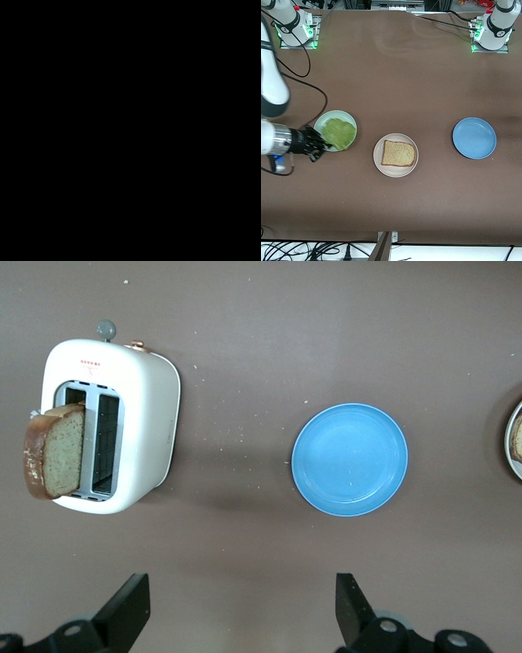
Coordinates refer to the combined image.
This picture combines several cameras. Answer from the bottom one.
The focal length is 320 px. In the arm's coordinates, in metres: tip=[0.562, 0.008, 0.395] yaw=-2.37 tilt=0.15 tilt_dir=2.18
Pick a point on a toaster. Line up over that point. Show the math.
Toaster: pixel (135, 424)
Where the gripper would land: (263, 440)
Error right in the image ≈ -0.155 m
Error up in the image ≈ 0.052 m
Image right, in the arm's axes = (cos(yaw), sin(yaw)) = (cos(-2.37), sin(-2.37)) = (-0.717, -0.697)
Image up, in the arm's axes = (-sin(yaw), cos(yaw)) = (0.697, -0.717)
Move = error right × image right + error up × image up = -0.155 × (-0.717, -0.697) + 0.052 × (0.697, -0.717) = (0.147, 0.071) m
Goal = tip + move = (0.562, 0.008) + (0.147, 0.071) = (0.709, 0.079) m
Length of the move = √(0.147² + 0.071²) = 0.163 m
Lined up before the move (within 0.02 m)? 0.163 ≥ 0.02, so no
